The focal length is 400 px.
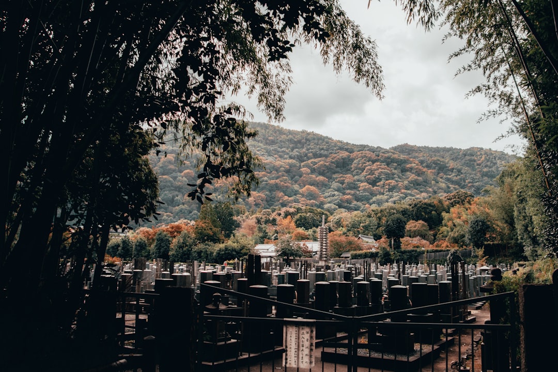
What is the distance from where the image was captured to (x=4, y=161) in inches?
94.6

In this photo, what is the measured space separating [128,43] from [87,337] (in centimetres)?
243

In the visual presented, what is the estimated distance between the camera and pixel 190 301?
3.63m

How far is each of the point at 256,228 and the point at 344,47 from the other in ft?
196

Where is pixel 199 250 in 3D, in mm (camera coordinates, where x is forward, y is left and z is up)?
(34438, 6777, -5497)

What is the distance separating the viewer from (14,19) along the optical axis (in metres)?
2.38

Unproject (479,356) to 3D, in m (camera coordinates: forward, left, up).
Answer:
(6.79, -3.37, -2.88)

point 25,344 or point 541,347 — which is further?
point 541,347

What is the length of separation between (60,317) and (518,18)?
10.5m

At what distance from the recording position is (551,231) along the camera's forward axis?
11.8 metres

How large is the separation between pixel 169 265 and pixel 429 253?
27.6 meters

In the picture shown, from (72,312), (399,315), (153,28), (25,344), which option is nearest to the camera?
(25,344)

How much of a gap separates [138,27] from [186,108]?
7.34ft

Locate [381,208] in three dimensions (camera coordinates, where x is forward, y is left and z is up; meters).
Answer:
(67.12, -17.08, -3.74)

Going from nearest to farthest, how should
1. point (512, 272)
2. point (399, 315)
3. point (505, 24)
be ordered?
point (399, 315) → point (505, 24) → point (512, 272)

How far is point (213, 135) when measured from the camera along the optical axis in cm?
421

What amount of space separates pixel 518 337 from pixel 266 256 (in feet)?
102

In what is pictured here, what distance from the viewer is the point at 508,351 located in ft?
17.7

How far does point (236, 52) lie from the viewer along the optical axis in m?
5.98

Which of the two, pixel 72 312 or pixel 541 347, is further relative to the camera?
pixel 541 347

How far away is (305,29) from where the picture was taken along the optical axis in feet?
11.5

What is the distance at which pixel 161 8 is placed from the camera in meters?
3.54

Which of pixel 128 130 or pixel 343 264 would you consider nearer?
pixel 128 130
